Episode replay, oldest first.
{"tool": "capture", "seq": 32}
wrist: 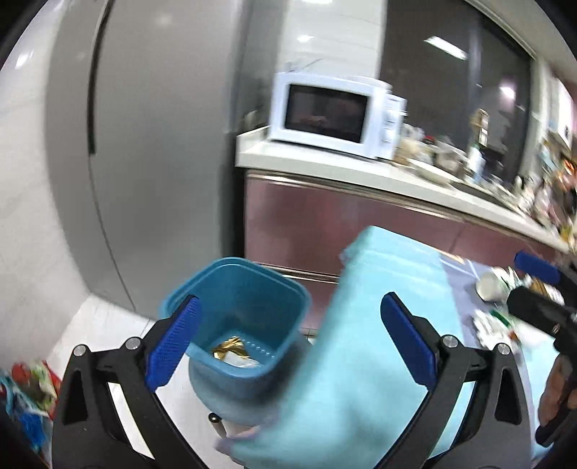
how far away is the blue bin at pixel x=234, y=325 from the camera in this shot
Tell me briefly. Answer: About 0.461 metres.
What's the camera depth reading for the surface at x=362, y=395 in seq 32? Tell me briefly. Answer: Maybe 0.163 metres.
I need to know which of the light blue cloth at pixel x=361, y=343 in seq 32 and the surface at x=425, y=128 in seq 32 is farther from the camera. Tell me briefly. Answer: That's the surface at x=425, y=128 in seq 32.
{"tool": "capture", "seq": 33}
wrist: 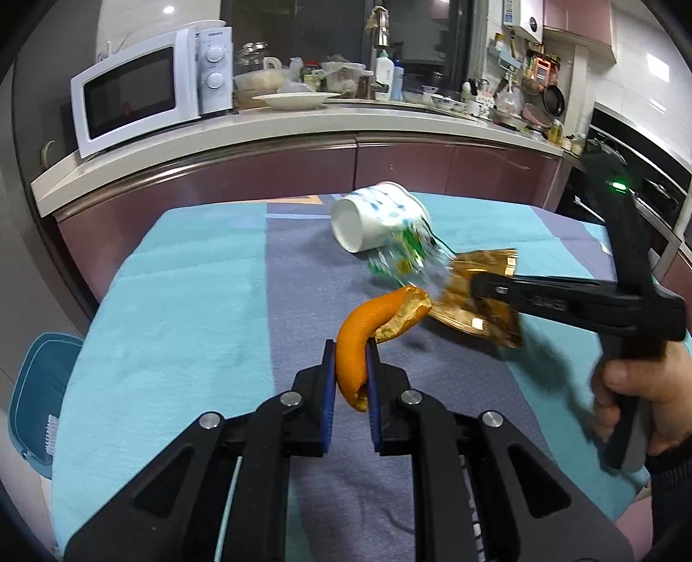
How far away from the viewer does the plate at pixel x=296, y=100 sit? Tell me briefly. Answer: Close to 0.519 metres.
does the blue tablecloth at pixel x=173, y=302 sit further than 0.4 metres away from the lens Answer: no
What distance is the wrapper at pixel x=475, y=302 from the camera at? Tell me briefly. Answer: It's roughly 0.186 metres from the lens.
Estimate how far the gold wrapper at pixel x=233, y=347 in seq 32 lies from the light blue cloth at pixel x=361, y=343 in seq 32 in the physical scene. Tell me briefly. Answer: My estimate is 0.314 metres.
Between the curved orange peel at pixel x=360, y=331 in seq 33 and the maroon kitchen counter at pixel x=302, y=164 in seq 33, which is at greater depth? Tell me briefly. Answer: The maroon kitchen counter is the farther one.
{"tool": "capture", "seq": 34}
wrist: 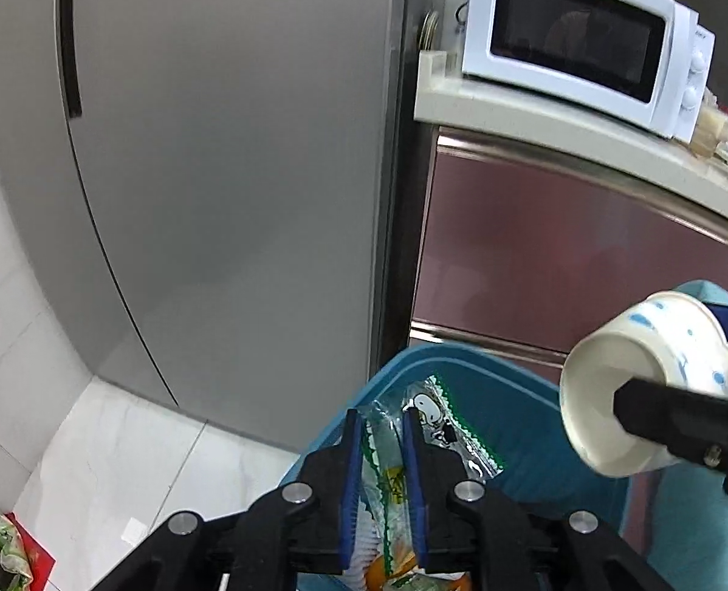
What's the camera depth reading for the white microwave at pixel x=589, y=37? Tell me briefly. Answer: Around 0.404 metres.
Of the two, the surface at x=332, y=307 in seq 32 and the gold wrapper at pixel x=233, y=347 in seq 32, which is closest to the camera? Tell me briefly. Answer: That would be the surface at x=332, y=307 in seq 32.
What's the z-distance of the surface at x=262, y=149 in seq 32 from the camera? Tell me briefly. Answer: Maybe 0.619 metres.
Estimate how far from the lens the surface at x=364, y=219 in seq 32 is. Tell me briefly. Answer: I'd say 0.622 metres.
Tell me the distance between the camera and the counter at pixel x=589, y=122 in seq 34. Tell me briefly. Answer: About 0.394 metres from the camera.
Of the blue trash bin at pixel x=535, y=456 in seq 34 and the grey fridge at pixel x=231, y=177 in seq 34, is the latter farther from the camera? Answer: yes
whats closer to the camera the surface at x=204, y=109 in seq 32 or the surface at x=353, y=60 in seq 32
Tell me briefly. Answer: Closer: the surface at x=204, y=109 in seq 32
